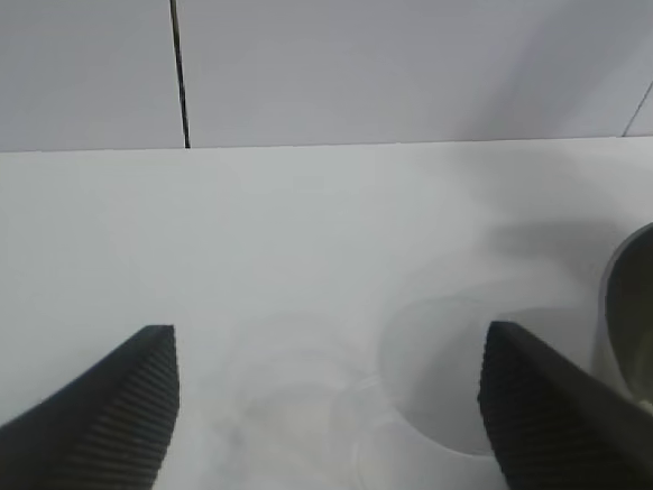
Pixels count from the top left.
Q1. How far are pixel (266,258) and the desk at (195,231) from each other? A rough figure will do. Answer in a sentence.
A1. It's about 54 mm.

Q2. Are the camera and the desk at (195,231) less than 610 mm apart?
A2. Yes.

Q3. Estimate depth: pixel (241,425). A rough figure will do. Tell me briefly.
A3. Estimated at 288 mm.

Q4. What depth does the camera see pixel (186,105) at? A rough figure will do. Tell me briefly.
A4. Roughly 445 mm from the viewpoint.

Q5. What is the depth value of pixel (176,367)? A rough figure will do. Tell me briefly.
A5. Maybe 124 mm.

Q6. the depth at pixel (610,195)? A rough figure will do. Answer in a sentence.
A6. The camera is 447 mm from pixel (610,195).

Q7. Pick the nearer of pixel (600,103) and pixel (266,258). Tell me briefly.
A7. Looks like pixel (266,258).

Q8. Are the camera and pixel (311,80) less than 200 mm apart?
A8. No.

